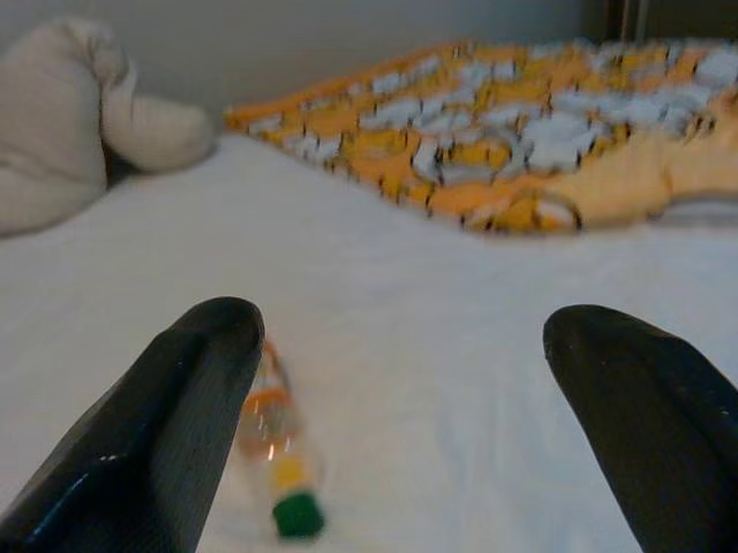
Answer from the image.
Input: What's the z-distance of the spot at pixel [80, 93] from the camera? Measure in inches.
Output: 34.2
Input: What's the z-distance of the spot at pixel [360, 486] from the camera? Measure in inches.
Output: 12.9
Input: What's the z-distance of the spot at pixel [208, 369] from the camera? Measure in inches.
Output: 2.9
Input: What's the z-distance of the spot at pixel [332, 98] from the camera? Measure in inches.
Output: 44.3
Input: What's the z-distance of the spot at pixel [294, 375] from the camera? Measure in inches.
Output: 16.8
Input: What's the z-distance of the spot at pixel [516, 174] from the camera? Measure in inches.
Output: 24.7
